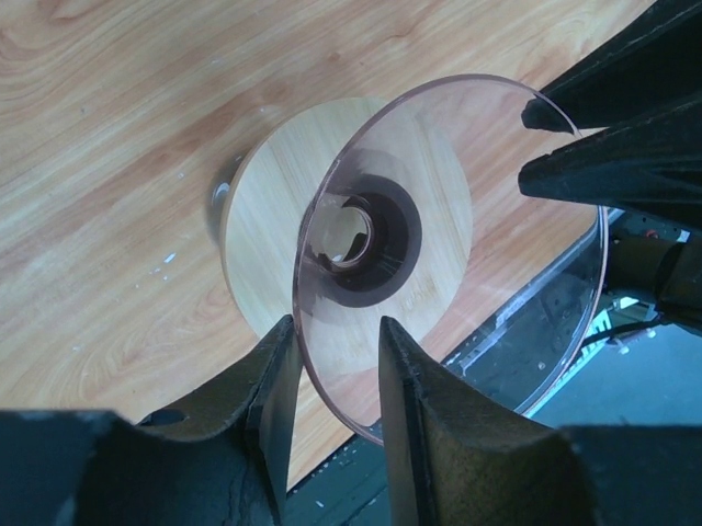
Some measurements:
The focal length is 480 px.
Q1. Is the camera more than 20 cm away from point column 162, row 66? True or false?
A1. true

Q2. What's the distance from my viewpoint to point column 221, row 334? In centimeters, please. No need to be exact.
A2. roughly 33 cm

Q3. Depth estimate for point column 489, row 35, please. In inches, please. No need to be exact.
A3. roughly 15 in

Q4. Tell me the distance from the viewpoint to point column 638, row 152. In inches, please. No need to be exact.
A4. roughly 4 in

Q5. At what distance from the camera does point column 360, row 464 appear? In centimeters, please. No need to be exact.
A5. roughly 41 cm

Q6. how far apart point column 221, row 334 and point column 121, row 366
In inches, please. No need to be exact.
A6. roughly 3 in

